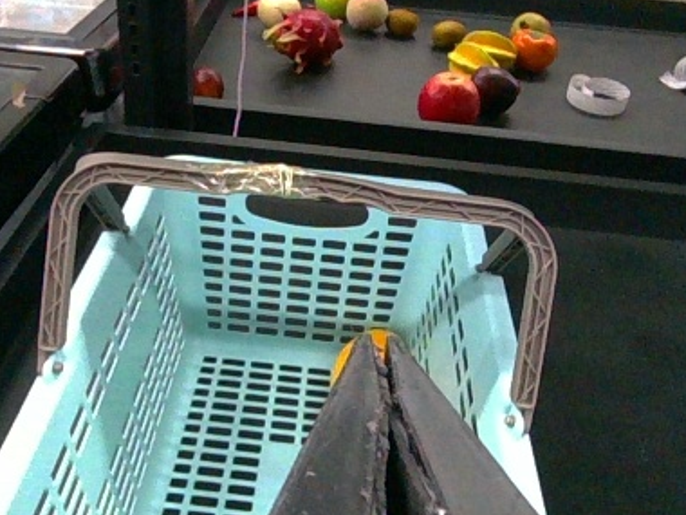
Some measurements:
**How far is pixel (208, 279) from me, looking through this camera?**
I'd estimate 67.4 cm.

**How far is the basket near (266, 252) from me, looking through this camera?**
I'd estimate 65.6 cm.

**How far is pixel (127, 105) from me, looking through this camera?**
I'd estimate 91.9 cm.

